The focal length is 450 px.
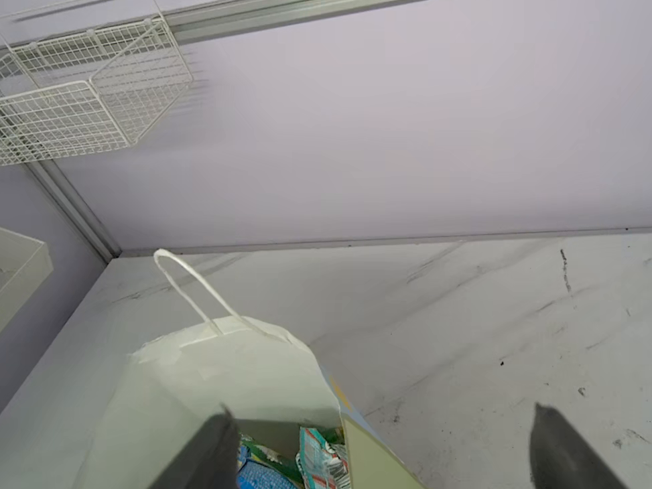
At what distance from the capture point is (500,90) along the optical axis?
53.6cm

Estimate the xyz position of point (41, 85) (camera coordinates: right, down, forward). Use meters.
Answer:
(-0.424, -0.230, 0.708)

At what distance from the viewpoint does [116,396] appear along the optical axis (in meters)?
0.379

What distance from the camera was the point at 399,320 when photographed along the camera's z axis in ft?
2.126

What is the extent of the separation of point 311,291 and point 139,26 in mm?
428

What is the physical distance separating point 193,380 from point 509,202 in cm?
48.8

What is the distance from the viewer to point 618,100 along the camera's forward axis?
504 millimetres

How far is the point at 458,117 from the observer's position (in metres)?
0.581

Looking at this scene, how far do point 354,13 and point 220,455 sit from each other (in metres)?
0.522

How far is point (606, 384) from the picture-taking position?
1.650 ft

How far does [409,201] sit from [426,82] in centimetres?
20.2

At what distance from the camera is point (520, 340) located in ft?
1.865

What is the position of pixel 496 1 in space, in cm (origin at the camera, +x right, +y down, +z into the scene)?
(19.4, -25.8, 46.0)

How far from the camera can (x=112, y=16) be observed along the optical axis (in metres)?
0.607

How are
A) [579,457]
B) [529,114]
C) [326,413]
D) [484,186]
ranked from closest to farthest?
[579,457] → [326,413] → [529,114] → [484,186]

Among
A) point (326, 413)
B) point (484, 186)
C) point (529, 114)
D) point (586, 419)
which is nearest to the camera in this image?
point (326, 413)

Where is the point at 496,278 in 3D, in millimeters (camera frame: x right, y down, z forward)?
(248, 43, 637)

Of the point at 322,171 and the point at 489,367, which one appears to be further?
the point at 322,171

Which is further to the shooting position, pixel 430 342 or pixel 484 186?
pixel 484 186

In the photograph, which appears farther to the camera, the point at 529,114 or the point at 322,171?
the point at 322,171

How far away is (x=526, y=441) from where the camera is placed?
19.64 inches

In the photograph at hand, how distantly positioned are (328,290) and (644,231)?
0.477 metres

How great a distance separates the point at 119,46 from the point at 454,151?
480mm
